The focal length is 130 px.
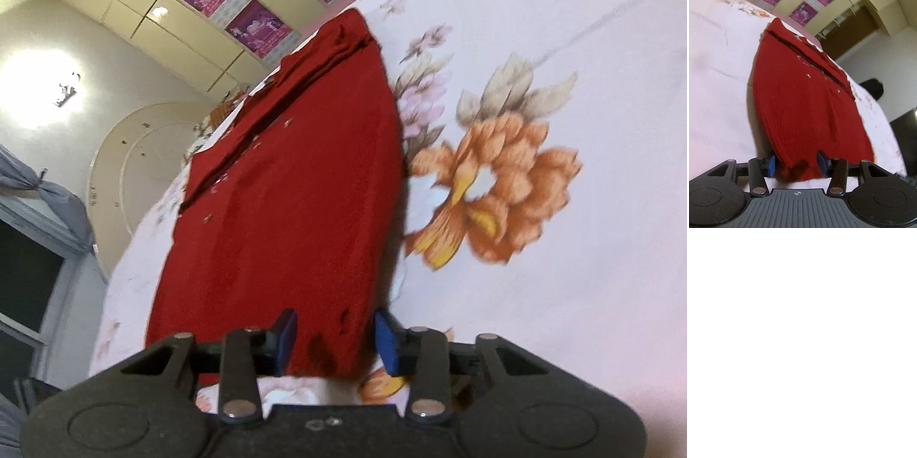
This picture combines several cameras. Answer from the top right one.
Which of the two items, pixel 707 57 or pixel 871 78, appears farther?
pixel 871 78

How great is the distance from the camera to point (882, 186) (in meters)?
0.060

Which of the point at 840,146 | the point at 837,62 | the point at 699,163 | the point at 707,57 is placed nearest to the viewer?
the point at 699,163

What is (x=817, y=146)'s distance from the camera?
195 mm

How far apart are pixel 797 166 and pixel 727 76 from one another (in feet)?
0.478

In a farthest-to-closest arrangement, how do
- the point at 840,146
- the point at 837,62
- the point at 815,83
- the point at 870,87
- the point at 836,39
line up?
the point at 837,62 → the point at 836,39 → the point at 870,87 → the point at 815,83 → the point at 840,146

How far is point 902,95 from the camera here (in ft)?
6.364

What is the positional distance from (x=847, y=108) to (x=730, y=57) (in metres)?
0.349

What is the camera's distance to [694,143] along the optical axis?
0.277 feet

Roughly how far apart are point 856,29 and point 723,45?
367.1 centimetres

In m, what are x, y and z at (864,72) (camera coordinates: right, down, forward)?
(1.479, -1.032, 2.843)

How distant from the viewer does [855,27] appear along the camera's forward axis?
2676mm

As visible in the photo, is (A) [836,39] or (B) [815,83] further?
(A) [836,39]

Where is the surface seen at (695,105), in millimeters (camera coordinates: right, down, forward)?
(-106, -11, 99)

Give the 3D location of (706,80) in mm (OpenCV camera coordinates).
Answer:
(-110, -41, 120)

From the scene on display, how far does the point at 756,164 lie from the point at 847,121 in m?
0.299

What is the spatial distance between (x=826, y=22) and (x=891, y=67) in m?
1.669

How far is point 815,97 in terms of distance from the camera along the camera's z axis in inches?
10.79

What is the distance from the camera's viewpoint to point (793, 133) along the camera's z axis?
17.1cm

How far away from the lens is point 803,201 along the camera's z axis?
0.055 metres

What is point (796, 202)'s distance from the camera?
54 mm

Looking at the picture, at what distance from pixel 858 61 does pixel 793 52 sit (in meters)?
3.332
